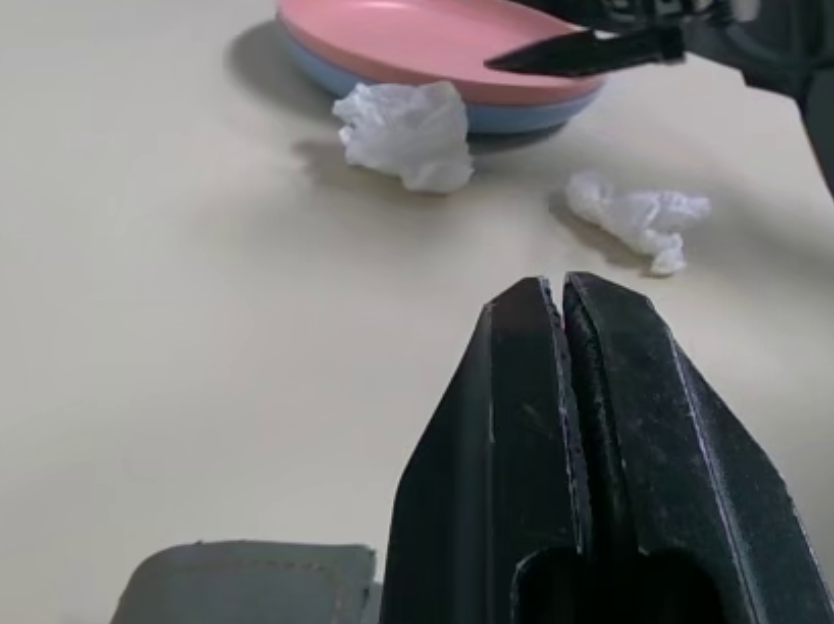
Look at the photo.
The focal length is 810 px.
the light blue plate at <490, 119> z distance from camera ... 40.8 centimetres
estimated width of the white tissue at <404, 129> ... 5.6 centimetres
Euclidean distance the white tissue at <404, 129> to the light blue plate at <490, 119> ... 6.5 centimetres
the white tissue at <404, 129> depth ... 35.7 centimetres
